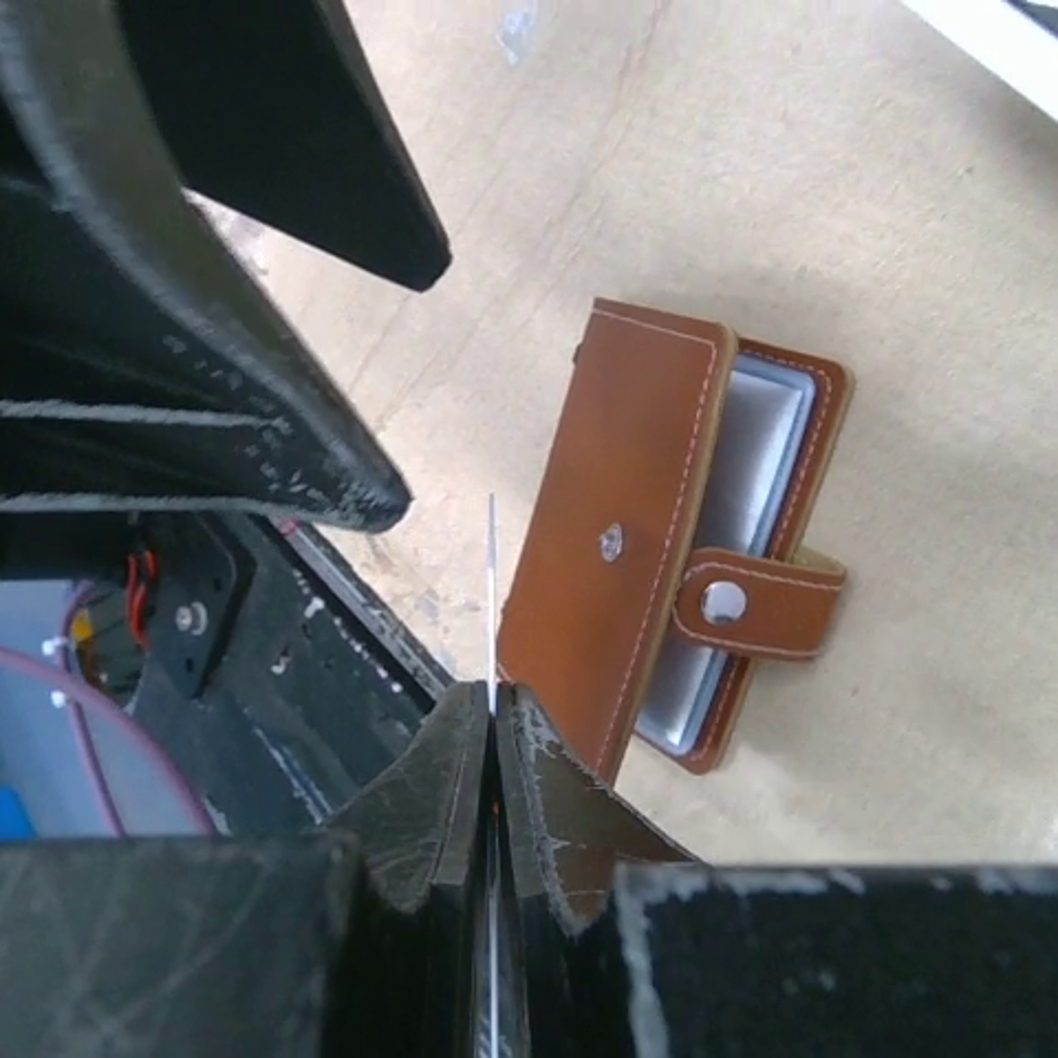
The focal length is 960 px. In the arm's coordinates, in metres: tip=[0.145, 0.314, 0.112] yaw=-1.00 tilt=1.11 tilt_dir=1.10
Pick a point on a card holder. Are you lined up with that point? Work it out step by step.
Card holder: pixel (616, 585)
Where the gripper would land, going straight down: (811, 678)
Error right in the picture ≈ -0.025 m
Error up in the picture ≈ 0.021 m
Picture right, in the arm's axes = (cos(yaw), sin(yaw)) = (cos(-1.00), sin(-1.00)) = (0.540, -0.841)
Picture up, in the arm's axes = (-sin(yaw), cos(yaw)) = (0.841, 0.540)
Move = error right × picture right + error up × picture up = -0.025 × (0.540, -0.841) + 0.021 × (0.841, 0.540) = (0.004, 0.032) m
New position = tip + move = (0.145, 0.314) + (0.004, 0.032) = (0.149, 0.346) m
Distance to move = √(0.004² + 0.032²) = 0.032 m
Lined up (within 0.02 m)? 0.032 ≥ 0.02, so no
